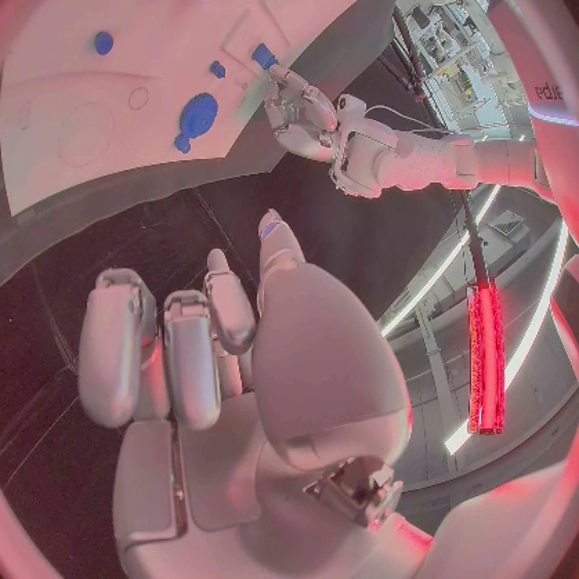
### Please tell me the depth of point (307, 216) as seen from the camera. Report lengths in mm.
867 mm

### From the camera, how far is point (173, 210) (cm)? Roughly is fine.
71 cm

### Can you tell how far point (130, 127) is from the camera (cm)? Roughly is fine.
13 cm

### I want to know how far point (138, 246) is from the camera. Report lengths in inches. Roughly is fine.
23 in

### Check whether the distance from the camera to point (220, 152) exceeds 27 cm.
yep

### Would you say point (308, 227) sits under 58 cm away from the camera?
nope

